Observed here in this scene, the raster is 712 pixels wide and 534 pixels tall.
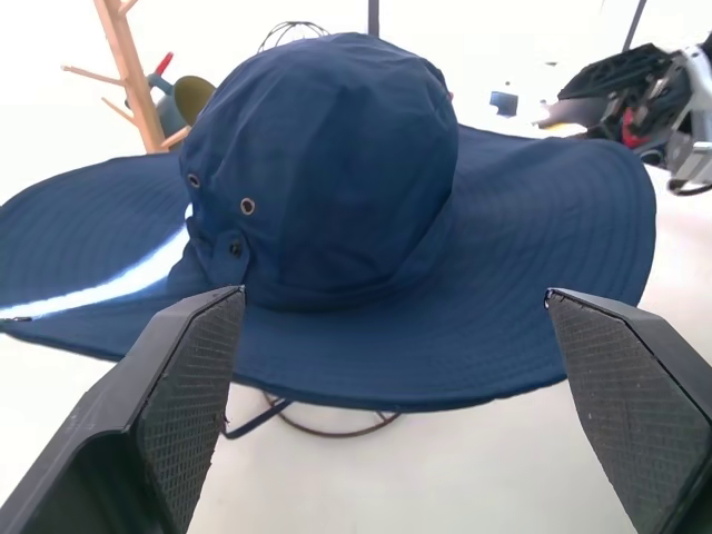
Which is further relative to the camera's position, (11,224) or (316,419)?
(316,419)

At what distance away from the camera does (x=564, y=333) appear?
3.88 inches

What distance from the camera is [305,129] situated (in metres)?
0.179

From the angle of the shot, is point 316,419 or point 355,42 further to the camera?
point 316,419

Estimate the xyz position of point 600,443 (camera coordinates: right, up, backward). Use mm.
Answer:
(47, -34, -84)

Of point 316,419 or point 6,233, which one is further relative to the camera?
point 316,419

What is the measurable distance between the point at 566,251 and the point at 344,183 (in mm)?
98

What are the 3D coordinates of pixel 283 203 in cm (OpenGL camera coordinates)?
(-3.1, 2.8, -18.3)

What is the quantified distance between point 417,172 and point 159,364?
14.7cm

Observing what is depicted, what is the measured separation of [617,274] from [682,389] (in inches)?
4.47

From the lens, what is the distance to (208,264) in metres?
0.201

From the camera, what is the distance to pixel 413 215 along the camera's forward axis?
7.73 inches

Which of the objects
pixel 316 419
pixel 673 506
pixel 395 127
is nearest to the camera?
pixel 673 506

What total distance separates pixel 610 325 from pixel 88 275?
0.191 m

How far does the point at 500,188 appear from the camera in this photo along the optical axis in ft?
0.764

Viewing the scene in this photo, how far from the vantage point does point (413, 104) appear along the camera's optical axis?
18.9 cm

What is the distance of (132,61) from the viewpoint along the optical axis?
1.552 feet

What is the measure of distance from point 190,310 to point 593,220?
6.89 inches

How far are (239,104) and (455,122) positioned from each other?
9.9 centimetres

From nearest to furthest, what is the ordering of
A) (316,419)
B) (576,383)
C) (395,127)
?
(576,383), (395,127), (316,419)

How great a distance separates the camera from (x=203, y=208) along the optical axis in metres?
0.200

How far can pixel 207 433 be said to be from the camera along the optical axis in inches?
3.07

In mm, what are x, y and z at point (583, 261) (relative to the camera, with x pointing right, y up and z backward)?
(91, 3, -176)
